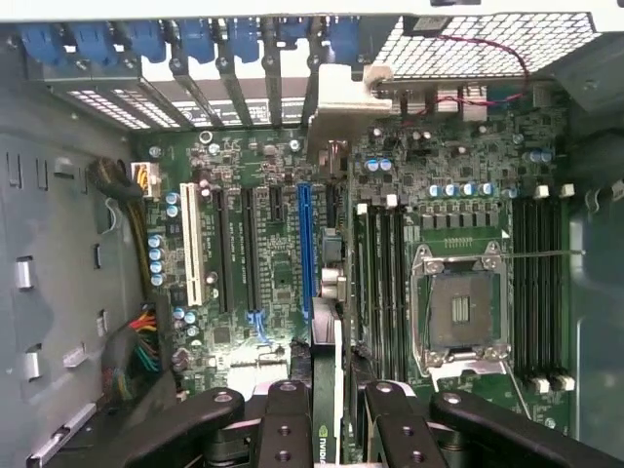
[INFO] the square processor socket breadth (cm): 5
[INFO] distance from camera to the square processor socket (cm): 30
